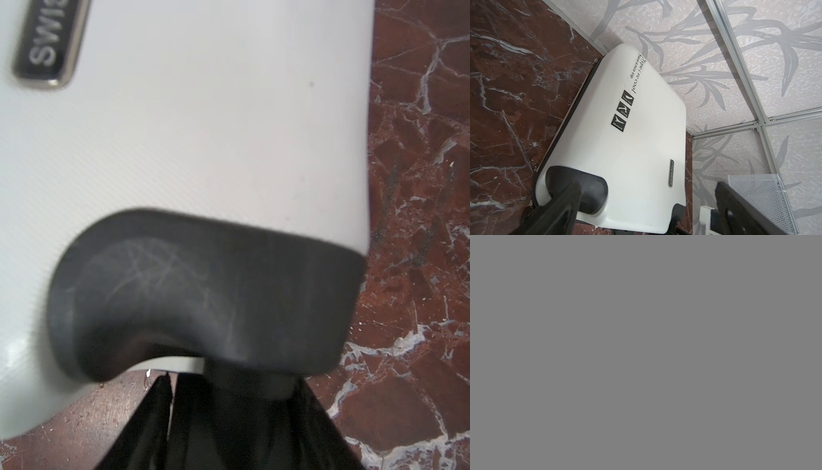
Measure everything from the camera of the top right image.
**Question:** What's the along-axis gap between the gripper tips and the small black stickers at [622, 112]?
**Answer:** 6.7in

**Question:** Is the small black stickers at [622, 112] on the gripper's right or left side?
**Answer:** left

